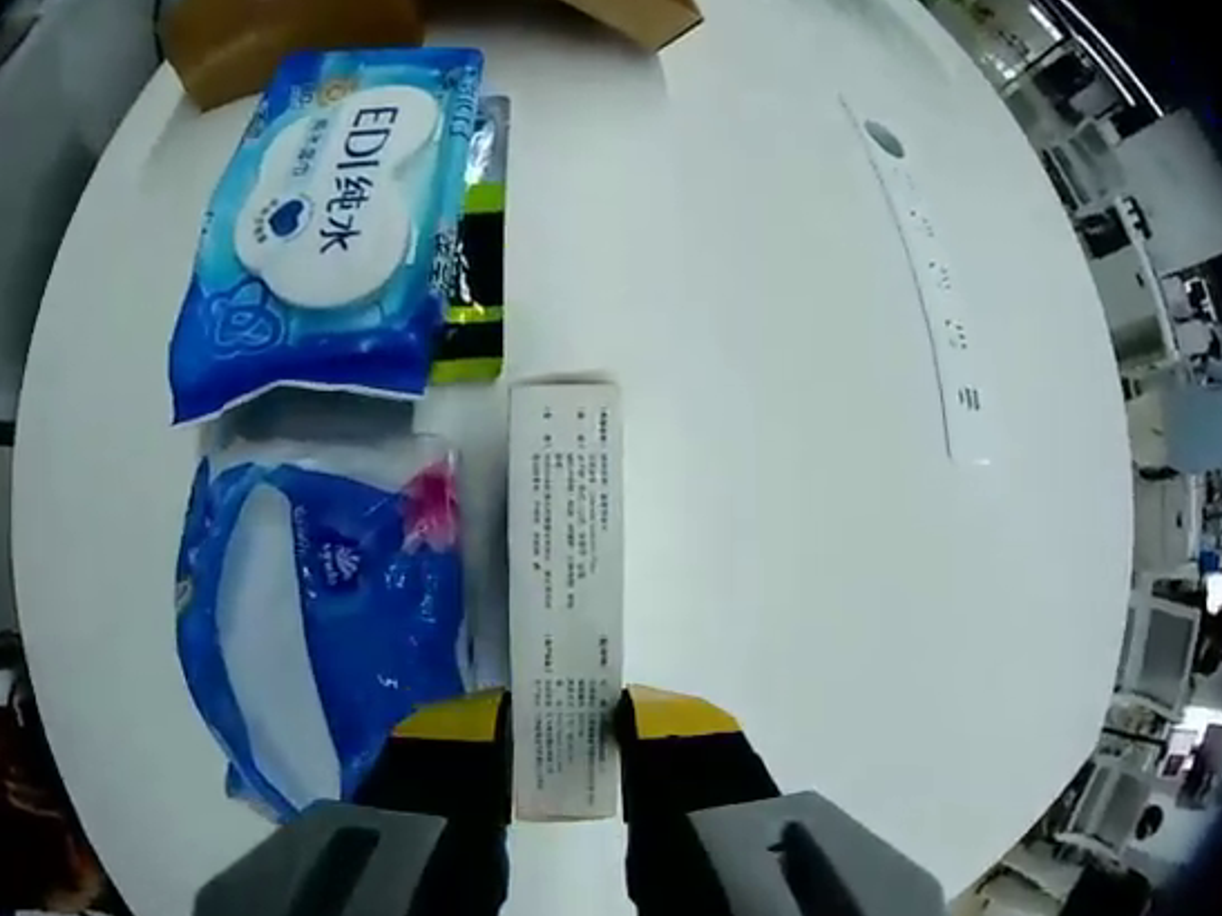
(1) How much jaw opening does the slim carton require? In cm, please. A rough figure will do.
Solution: 3 centimetres
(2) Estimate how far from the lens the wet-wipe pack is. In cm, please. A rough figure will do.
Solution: 13 centimetres
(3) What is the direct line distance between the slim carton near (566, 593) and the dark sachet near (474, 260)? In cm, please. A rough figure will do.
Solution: 14 centimetres
